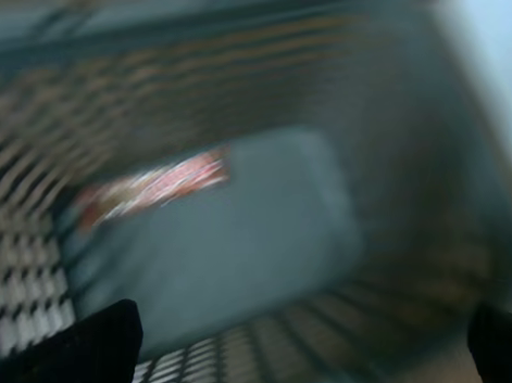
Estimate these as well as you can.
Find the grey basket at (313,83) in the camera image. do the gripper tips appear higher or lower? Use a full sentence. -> The gripper tips are lower in the camera image.
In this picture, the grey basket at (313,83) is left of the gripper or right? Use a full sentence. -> For alignment with the grey basket at (313,83), the direction of travel is right.
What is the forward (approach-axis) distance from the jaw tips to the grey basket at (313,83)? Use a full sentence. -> Only counting the approach direction, the grey basket at (313,83) is forward of the fingertip plane by 34.2 cm.
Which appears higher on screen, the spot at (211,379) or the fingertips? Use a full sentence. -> The fingertips are higher in the picture.
